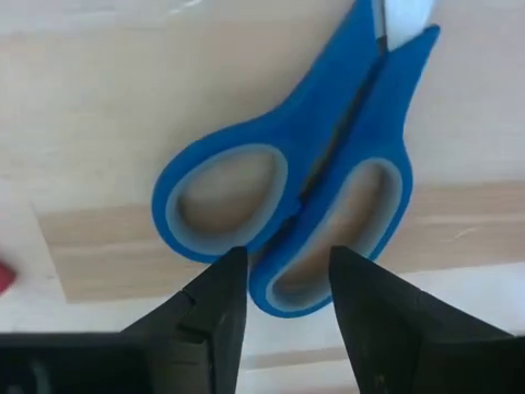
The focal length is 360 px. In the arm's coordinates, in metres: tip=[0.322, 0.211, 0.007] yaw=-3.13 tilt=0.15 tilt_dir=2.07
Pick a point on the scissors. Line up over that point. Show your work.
Scissors: pixel (294, 197)
Spot straight below the gripper: (284, 238)
Offset right in the picture: about 0.003 m
Offset up in the picture: about 0.014 m
Picture right, in the arm's axes = (cos(yaw), sin(yaw)) = (cos(-3.13), sin(-3.13)) = (-1.000, -0.012)
Picture up, in the arm's axes = (-sin(yaw), cos(yaw)) = (0.012, -1.000)
Move = offset right * picture right + offset up * picture up = 0.003 * (-1.000, -0.012) + 0.014 * (0.012, -1.000) = (-0.003, -0.014) m
Goal = tip + move = (0.322, 0.211) + (-0.003, -0.014) = (0.319, 0.197) m
Distance to move = sqrt((-0.003)^2 + (-0.014)^2) = 0.014 m
Lined up already (within 0.02 m)? 0.014 < 0.02, so yes
